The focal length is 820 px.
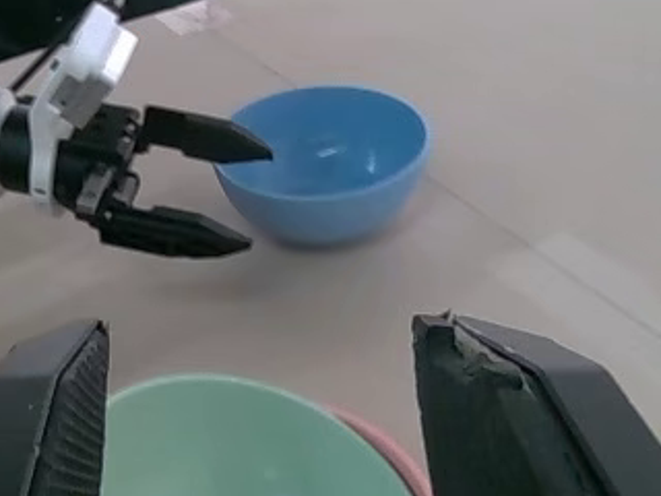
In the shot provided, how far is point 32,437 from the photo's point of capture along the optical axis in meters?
0.07

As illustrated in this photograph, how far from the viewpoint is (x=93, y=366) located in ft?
0.29

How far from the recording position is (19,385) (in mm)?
74

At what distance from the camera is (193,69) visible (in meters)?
0.71

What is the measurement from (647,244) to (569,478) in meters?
0.46

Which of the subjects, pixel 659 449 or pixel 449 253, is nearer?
pixel 659 449

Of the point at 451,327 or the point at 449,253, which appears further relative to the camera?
the point at 449,253

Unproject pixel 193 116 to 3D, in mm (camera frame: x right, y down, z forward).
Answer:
(-76, -72, 445)

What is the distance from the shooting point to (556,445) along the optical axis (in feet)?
0.24

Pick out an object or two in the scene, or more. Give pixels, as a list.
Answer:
- pink bowl (418, 480)

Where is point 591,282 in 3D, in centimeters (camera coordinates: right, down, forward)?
(14.1, 1.9, 47.6)

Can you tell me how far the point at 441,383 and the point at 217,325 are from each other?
0.36 m

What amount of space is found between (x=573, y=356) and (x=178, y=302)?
390 millimetres

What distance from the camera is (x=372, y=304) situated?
46.1 centimetres

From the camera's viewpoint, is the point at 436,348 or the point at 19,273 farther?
the point at 19,273

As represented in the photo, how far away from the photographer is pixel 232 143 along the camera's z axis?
45.4 centimetres

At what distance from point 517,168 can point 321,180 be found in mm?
130

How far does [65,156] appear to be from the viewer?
0.39m
